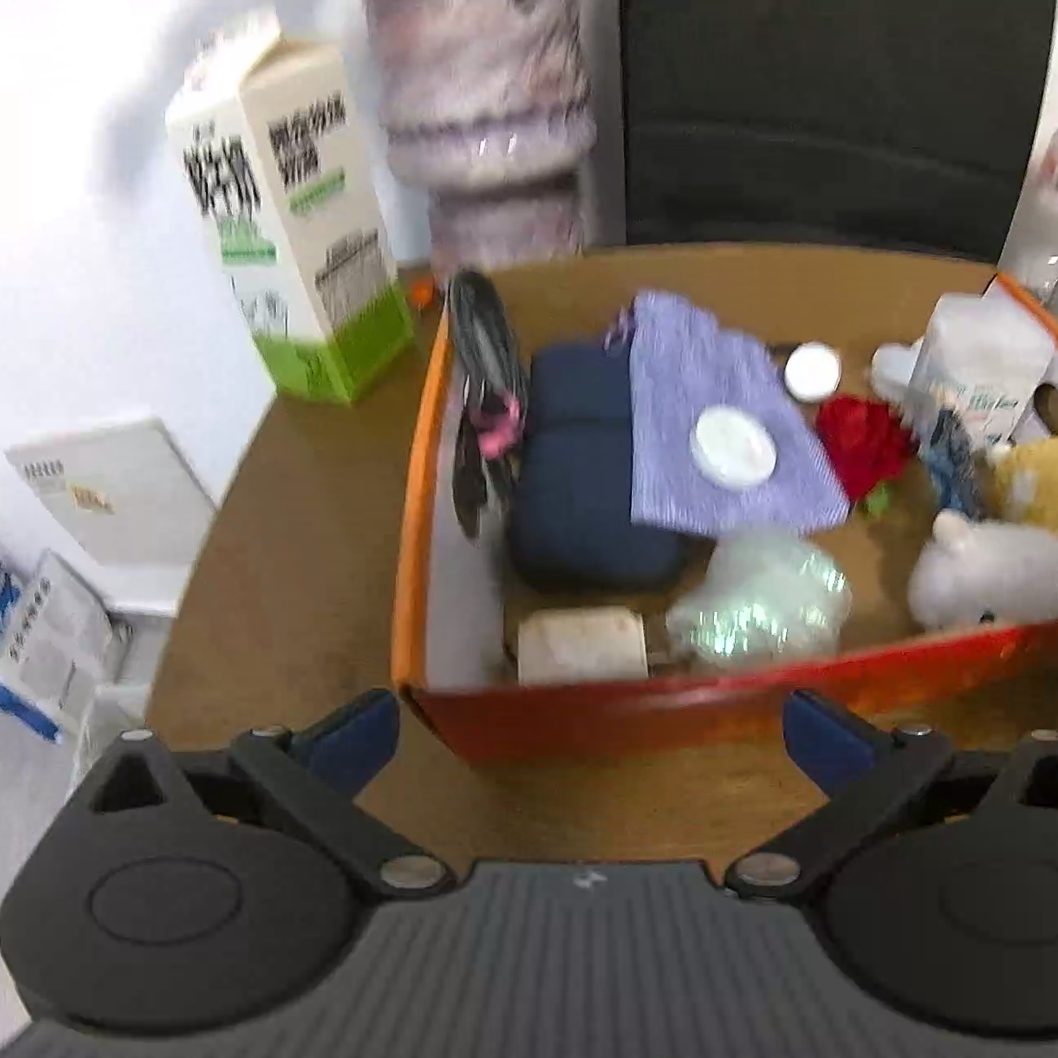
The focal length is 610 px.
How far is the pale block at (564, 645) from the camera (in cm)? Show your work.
Real size ≈ 4.3 cm
Edges: (514, 649), (645, 641)
Apparent size = sqrt((645 - 514)^2 + (649 - 641)^2) = 131 px
Distance = focal length * real size / apparent size = 610 * 4.3 / 131 = 20.0 cm
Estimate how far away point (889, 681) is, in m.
0.173
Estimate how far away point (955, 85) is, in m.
0.223
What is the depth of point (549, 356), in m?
0.288
